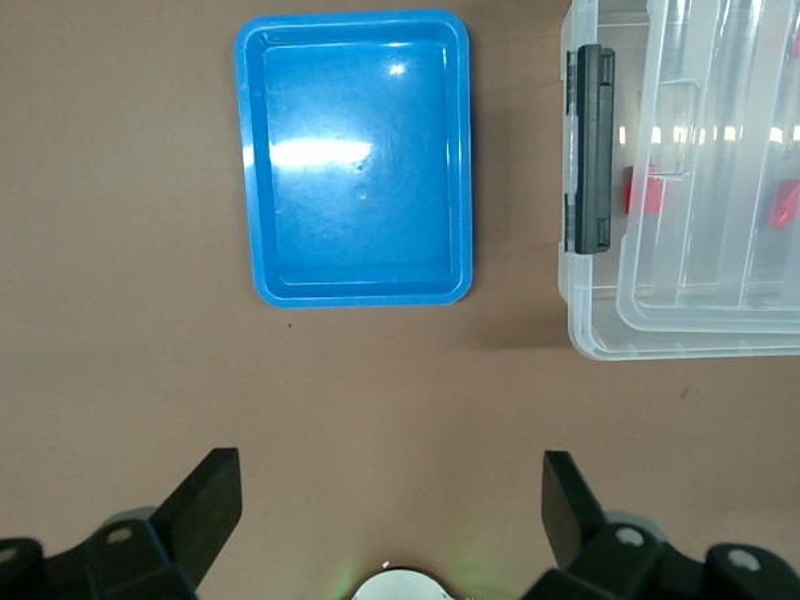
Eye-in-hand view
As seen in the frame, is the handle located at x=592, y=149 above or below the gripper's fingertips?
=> Above.
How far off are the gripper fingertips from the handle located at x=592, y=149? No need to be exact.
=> 37 cm.
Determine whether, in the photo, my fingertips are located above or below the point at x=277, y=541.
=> Above.
